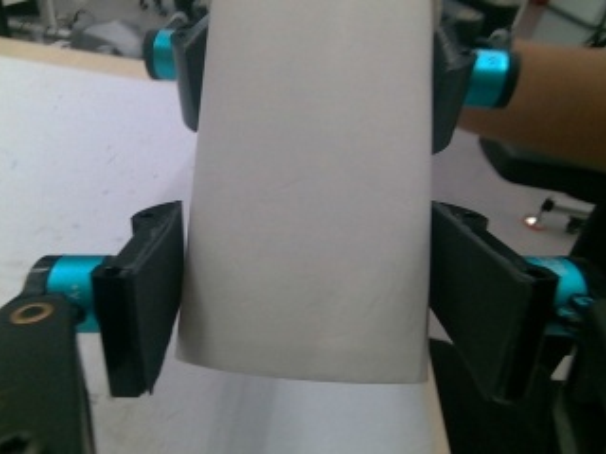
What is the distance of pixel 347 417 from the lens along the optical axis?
0.203 meters

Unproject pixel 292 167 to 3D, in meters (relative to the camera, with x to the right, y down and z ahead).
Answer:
(-0.003, -0.013, 0.089)

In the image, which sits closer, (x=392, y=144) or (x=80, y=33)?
(x=392, y=144)

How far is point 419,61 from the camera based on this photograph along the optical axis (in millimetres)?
97

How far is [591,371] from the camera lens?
6.7cm

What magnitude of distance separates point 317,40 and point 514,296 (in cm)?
6.5

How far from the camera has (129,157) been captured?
34.2 centimetres

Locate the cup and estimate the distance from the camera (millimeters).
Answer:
(311, 190), 89 millimeters

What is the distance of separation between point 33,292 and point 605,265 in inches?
18.38

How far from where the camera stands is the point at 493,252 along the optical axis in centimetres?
8.1

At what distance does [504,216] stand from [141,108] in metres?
1.649

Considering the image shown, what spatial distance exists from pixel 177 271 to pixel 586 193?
14.94 inches

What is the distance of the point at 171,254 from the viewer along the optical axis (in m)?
0.088

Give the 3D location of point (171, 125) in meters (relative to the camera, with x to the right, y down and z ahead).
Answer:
(-0.131, -0.101, 0.398)

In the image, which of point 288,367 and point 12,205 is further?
point 12,205

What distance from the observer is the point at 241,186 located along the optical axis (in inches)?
3.53

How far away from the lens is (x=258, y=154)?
0.090 m

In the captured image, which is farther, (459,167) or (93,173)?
(459,167)
